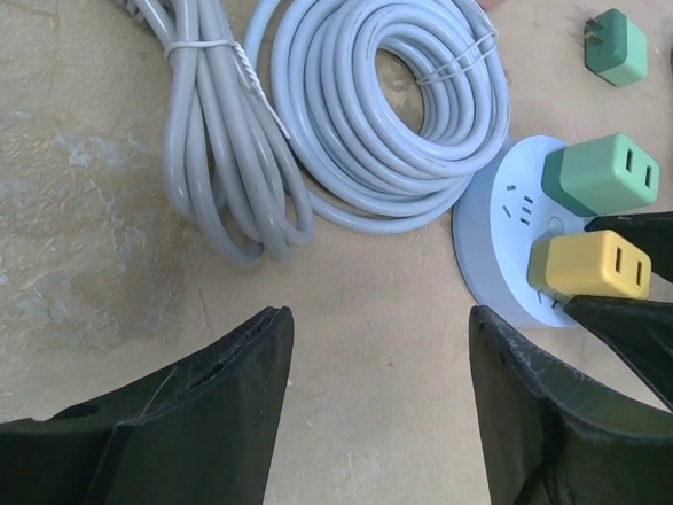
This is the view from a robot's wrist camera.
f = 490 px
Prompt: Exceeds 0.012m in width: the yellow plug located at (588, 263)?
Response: yes

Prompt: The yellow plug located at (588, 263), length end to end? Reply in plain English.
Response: Taking its longest dimension, the yellow plug located at (588, 263) measures about 0.058m.

